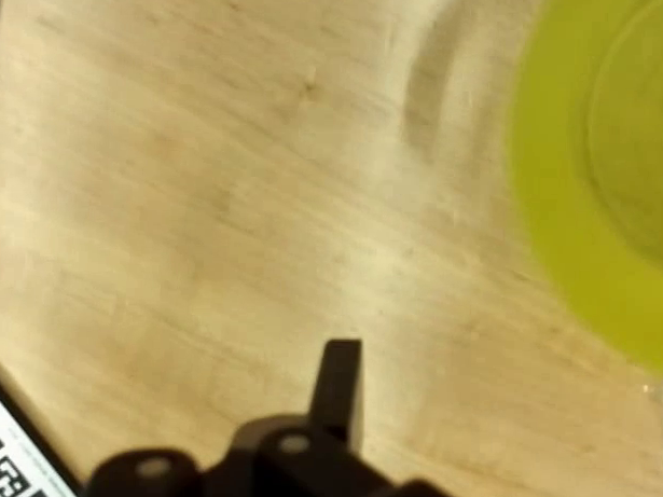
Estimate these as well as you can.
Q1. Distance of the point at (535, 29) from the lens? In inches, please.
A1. 8.7 inches

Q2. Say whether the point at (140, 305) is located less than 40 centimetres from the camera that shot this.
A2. yes

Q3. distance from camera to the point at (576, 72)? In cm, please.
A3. 22.0 centimetres

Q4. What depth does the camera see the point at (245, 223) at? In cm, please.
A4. 26.4 centimetres

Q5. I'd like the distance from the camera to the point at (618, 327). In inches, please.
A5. 8.9 inches

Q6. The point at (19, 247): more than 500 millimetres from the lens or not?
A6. no

